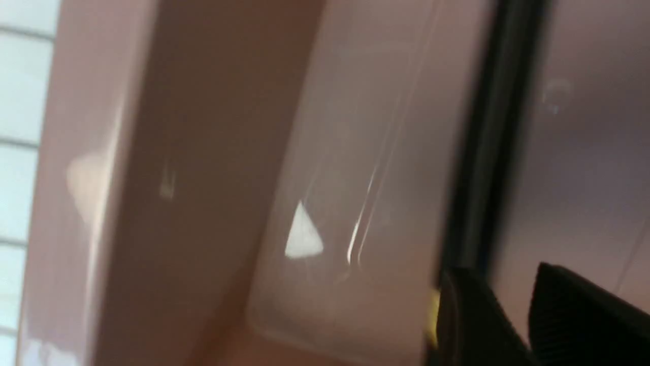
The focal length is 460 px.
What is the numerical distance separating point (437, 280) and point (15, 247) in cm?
17.0

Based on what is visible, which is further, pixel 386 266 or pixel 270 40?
pixel 386 266

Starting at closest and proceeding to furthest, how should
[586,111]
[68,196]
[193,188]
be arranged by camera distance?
[68,196] → [193,188] → [586,111]

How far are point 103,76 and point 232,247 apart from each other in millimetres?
78

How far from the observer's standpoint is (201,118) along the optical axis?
103mm

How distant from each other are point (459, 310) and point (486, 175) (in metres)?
0.088

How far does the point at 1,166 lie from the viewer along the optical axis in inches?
7.07

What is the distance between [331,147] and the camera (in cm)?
17.1

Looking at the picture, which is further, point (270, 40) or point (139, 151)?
point (270, 40)

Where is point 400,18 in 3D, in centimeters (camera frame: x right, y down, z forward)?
(2.6, -6.0, 16.1)

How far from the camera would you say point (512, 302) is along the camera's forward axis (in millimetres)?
182

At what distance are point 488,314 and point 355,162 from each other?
89 millimetres

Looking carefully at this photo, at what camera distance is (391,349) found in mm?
187

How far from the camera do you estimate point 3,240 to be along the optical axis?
0.613ft

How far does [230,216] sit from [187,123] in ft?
0.146

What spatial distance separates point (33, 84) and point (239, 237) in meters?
0.100

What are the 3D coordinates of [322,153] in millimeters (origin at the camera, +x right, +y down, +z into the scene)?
(-2, -13, 172)

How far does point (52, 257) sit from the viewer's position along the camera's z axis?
88 millimetres

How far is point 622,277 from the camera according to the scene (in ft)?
0.584

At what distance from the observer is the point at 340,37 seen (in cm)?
16.3

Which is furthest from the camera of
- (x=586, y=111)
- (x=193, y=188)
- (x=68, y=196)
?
(x=586, y=111)

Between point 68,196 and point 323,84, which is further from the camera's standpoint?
point 323,84

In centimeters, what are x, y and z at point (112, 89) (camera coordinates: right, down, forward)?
(-3.7, -1.7, 7.9)
